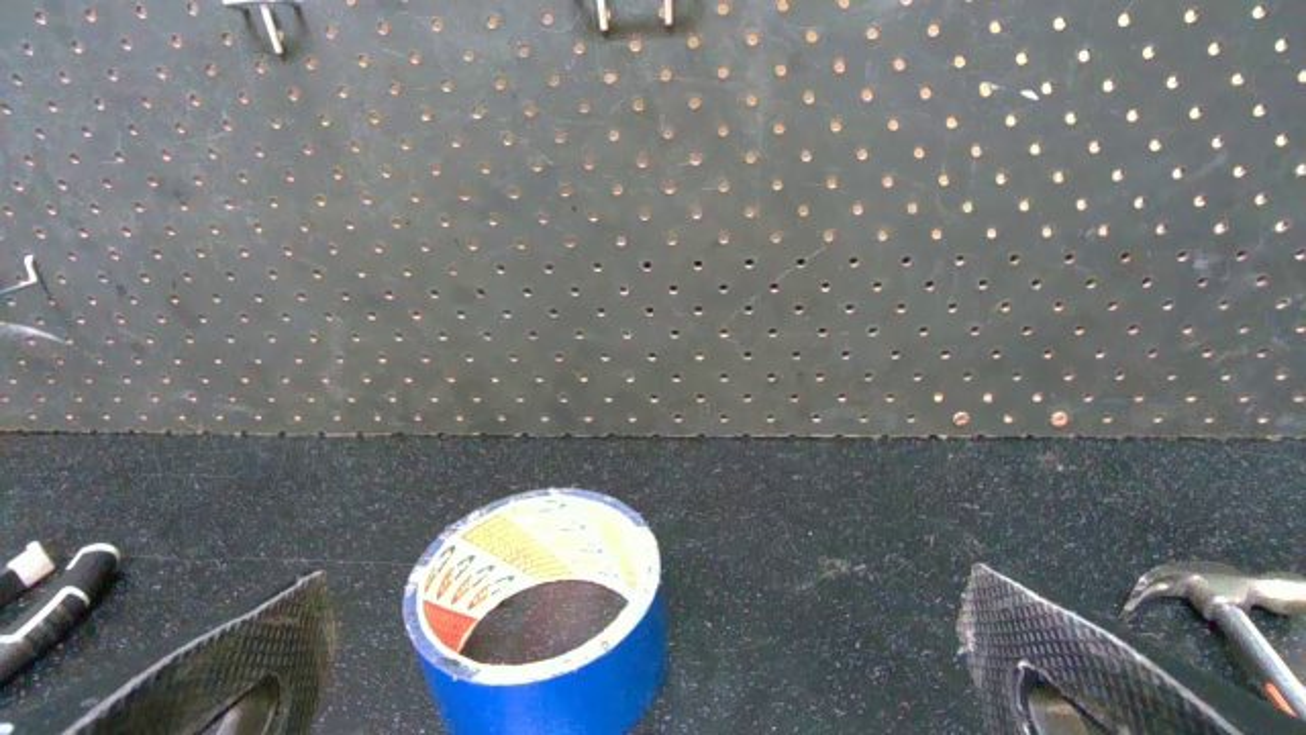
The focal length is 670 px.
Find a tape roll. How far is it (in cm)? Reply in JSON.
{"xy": [533, 591], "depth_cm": 29.7}
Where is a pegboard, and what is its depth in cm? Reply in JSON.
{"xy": [786, 215], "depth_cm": 32.0}
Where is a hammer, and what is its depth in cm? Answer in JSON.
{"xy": [1221, 591], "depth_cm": 26.2}
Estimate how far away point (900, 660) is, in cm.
25.6
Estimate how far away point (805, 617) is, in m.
0.276
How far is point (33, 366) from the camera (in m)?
0.406
